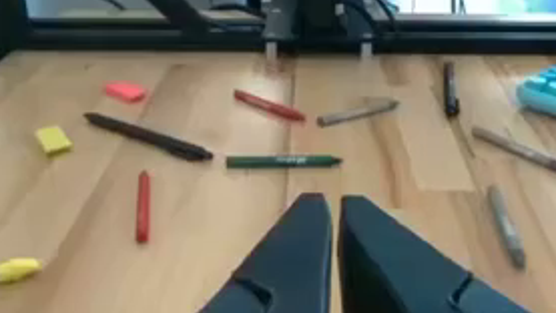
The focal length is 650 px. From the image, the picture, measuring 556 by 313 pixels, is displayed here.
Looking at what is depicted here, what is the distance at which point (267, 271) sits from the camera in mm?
78

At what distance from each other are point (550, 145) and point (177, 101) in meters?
0.330

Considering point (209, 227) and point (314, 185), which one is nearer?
point (209, 227)

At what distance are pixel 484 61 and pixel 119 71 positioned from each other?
15.64 inches

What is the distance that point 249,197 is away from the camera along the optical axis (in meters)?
0.459

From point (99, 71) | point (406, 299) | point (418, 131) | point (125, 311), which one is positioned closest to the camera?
point (406, 299)

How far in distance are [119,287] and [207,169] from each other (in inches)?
5.67

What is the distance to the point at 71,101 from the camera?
2.025 feet

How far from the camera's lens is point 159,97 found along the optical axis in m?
0.626

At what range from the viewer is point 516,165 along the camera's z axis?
0.497 m

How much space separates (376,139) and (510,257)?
0.564 ft

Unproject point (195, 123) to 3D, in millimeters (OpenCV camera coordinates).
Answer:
(-71, -29, 568)

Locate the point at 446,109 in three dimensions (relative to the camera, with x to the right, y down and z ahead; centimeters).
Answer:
(15.3, -4.3, 59.2)

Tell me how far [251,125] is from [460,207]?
0.201 meters

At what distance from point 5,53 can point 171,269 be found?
48.2 centimetres

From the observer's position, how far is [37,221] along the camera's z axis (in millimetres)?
432

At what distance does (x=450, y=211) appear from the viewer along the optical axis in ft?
1.441

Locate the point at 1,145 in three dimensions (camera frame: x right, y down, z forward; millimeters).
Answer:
(-226, -10, 533)

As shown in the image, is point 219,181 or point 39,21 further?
point 39,21

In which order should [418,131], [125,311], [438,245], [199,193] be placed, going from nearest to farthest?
[125,311], [438,245], [199,193], [418,131]

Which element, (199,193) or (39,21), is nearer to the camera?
(199,193)

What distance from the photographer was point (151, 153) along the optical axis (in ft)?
1.697

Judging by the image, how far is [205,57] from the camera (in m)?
0.731
